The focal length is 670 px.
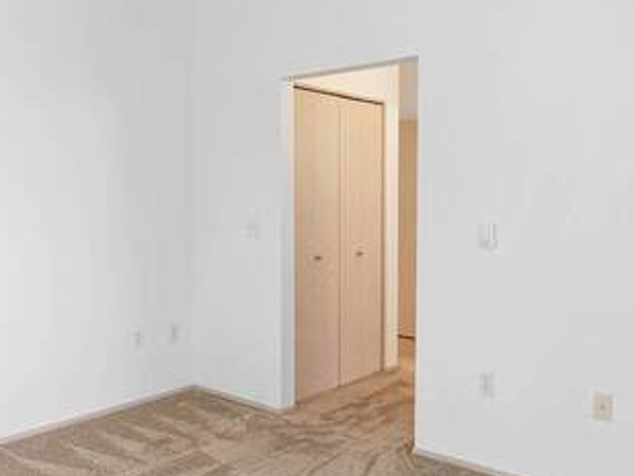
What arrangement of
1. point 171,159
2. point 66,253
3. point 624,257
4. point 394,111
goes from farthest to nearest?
point 394,111 > point 171,159 > point 66,253 > point 624,257

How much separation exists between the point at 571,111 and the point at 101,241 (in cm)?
260

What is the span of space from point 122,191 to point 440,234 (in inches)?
75.3

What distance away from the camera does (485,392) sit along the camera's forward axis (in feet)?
11.4

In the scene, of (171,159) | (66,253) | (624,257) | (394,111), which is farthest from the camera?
(394,111)

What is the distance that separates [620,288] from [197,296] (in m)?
2.56

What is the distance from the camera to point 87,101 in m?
3.79

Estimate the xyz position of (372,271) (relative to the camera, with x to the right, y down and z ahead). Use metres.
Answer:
(0.39, 0.24, 5.23)

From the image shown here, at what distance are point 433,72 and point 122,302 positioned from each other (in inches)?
89.4

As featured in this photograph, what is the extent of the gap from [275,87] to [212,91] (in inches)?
21.1

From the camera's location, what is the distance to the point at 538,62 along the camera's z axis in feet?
10.6

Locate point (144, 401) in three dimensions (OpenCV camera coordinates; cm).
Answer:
(-111, 104, 424)

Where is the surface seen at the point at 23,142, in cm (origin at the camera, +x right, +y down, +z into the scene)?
(-161, -52, 345)

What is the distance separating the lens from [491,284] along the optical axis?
3.41 metres

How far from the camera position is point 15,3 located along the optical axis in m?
3.35

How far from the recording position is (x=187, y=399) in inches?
172

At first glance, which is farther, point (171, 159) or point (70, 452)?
point (171, 159)

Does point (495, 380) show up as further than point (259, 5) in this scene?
No

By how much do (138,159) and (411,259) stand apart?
3.85 metres

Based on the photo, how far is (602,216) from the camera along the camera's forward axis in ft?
10.2

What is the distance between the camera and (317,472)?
3324mm

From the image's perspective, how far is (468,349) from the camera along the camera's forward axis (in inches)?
138
